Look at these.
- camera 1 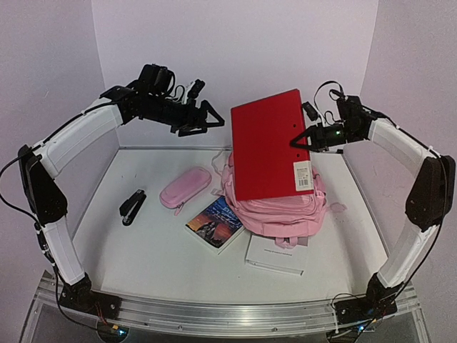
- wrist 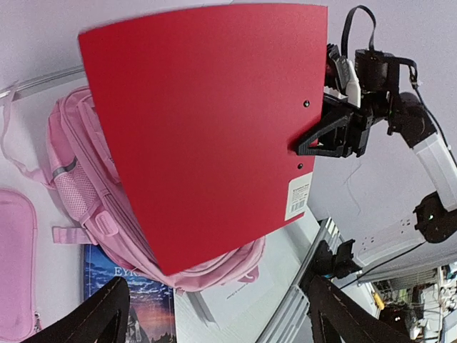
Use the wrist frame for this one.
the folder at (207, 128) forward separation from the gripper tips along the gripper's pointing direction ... 15.6 cm.
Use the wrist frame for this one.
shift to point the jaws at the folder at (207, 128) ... 1.5 cm left / 2.2 cm up.
